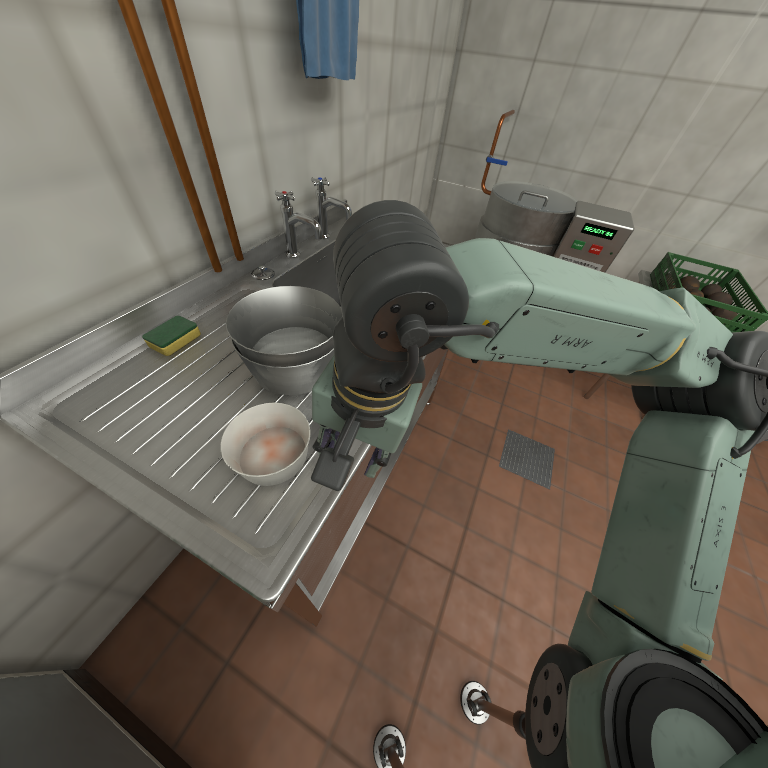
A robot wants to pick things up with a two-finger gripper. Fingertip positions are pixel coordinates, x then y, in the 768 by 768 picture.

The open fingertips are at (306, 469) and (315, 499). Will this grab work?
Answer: No

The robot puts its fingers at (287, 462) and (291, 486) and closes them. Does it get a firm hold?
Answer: Yes

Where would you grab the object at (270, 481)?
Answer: [[272, 468], [294, 487]]

